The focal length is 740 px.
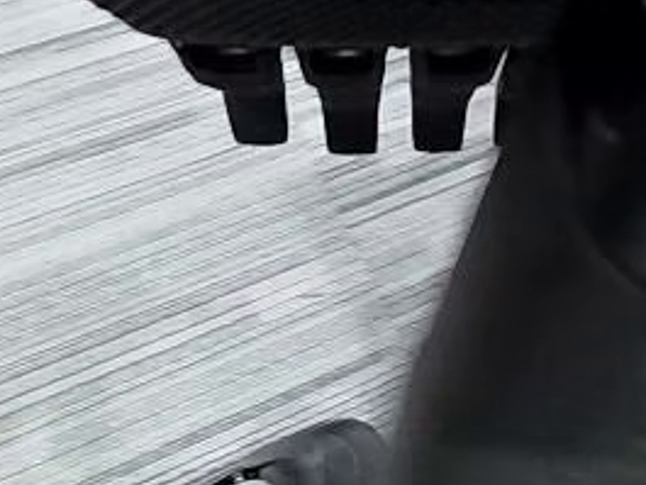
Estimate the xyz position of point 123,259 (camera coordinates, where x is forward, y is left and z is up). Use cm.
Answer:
(66.2, 17.0, -1.6)

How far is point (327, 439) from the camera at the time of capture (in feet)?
1.940

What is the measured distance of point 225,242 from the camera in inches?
26.34

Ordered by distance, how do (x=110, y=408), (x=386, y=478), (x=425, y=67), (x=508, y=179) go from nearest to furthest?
(x=508, y=179), (x=386, y=478), (x=425, y=67), (x=110, y=408)

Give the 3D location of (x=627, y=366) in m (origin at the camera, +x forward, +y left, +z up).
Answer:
(0.060, -0.026, -0.011)

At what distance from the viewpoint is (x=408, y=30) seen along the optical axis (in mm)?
81

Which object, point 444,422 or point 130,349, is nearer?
point 444,422

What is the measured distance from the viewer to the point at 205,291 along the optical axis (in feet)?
2.139

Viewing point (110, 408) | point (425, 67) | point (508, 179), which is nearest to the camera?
point (508, 179)

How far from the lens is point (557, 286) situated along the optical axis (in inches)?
2.41

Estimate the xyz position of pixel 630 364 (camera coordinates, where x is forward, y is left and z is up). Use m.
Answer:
(0.060, -0.026, -0.010)

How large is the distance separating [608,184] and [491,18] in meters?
0.028

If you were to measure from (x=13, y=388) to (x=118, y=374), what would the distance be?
8.1cm

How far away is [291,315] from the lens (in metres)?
0.646

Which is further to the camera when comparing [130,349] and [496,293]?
[130,349]

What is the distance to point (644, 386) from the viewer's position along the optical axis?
0.061 m

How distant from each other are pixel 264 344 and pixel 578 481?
576mm

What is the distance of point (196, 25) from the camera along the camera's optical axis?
3.41 inches

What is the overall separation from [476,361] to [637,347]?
0.017 metres

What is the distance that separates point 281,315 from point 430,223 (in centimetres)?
16.3

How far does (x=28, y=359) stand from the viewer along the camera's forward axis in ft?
2.073

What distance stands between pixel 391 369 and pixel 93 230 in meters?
0.286

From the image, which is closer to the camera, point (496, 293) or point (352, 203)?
point (496, 293)
